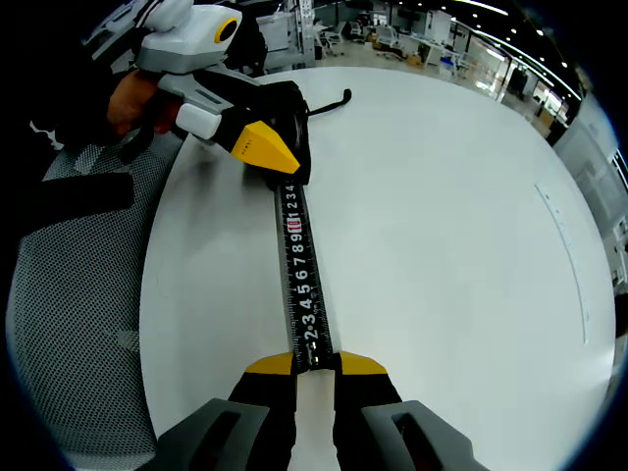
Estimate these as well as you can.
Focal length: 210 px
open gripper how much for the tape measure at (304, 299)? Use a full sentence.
Width-wise, the tape measure at (304, 299) comes in at 2.2cm.
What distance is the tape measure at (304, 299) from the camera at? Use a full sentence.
The depth of the tape measure at (304, 299) is 11.9cm.
